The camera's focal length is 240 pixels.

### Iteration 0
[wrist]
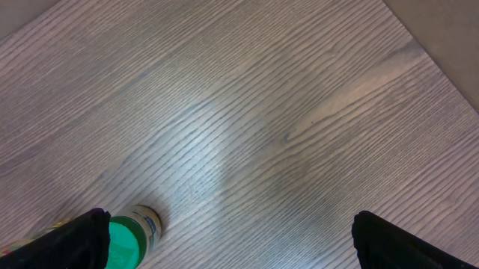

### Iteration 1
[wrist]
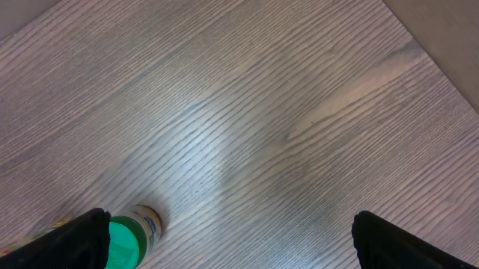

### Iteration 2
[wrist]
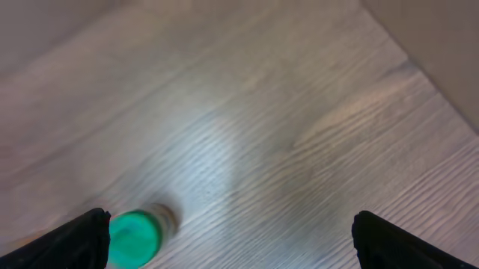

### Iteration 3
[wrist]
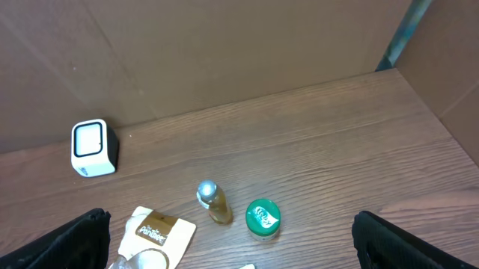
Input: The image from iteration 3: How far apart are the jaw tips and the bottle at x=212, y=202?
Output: 34.1 centimeters
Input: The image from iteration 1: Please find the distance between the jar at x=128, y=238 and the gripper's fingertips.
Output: 22.1 centimeters
